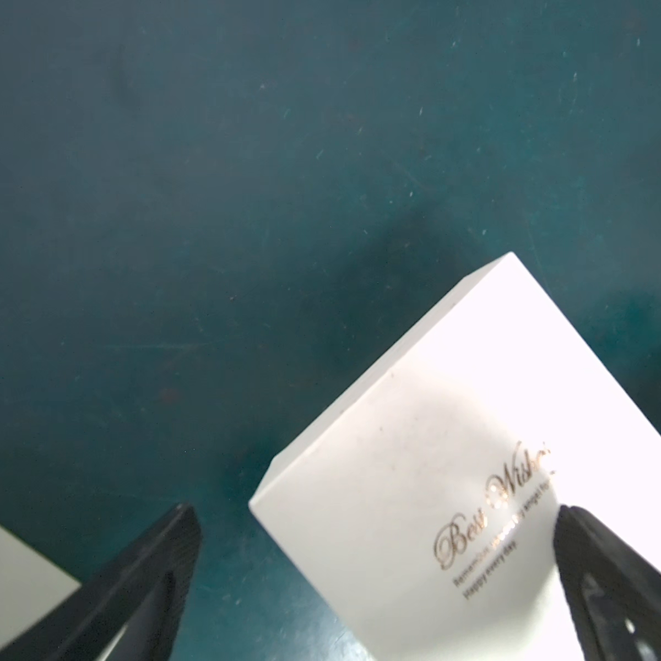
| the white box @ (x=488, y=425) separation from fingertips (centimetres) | 3.8 |
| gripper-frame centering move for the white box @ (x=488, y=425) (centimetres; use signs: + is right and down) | [2.7, -2.5] |
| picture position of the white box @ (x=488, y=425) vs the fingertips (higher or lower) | higher |
